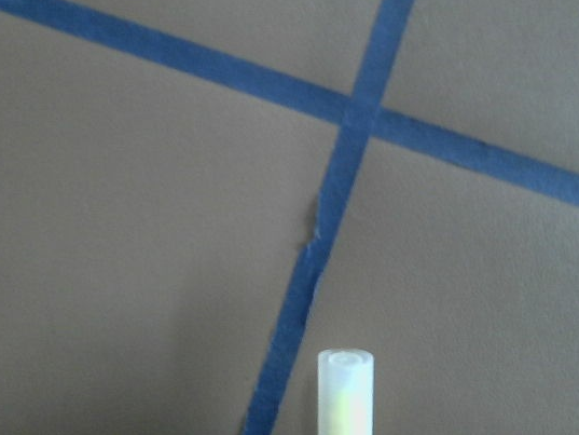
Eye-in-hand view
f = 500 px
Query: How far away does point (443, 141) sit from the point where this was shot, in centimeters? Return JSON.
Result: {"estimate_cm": 17}
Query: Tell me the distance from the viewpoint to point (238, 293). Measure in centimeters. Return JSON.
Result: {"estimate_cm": 17}
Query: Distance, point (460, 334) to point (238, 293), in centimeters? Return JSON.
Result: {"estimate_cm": 8}
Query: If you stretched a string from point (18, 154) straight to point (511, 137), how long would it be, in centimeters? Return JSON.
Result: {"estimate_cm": 17}
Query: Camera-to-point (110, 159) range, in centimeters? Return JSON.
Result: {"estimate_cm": 17}
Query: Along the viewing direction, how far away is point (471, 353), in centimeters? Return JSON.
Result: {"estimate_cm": 17}
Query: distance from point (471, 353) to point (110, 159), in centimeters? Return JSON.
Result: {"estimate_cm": 14}
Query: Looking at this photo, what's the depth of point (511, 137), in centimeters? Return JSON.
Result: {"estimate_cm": 17}
